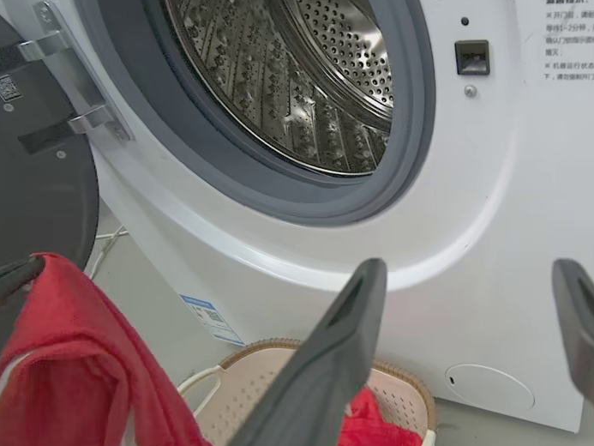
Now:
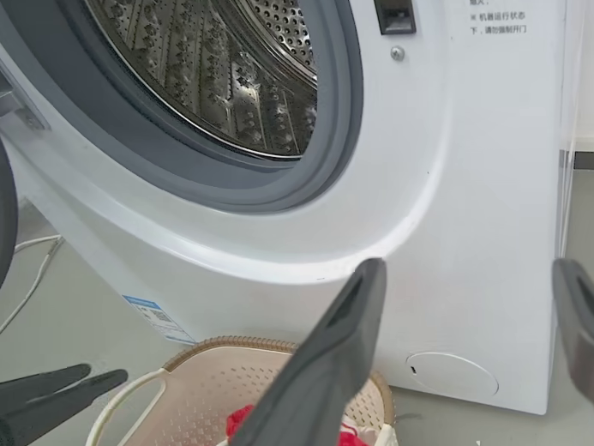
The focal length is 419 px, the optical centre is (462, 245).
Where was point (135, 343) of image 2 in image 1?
[187, 340]
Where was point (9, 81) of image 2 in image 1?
[103, 95]
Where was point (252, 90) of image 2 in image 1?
[307, 107]
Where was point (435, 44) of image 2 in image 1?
[507, 85]
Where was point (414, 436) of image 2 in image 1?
[449, 445]
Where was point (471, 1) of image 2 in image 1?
[547, 52]
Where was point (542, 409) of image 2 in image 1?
[575, 427]
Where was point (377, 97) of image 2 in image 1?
[446, 128]
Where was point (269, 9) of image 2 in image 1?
[326, 33]
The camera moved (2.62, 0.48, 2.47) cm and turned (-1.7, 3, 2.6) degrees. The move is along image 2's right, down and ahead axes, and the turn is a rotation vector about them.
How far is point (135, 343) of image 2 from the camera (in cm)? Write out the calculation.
Match in image 1: (187, 340)
Lens distortion: too large to triangulate
Estimated depth: about 71.7 cm
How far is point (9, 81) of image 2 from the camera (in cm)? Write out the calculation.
Match in image 1: (103, 95)
Lens distortion: too large to triangulate
Estimated depth: about 36.6 cm
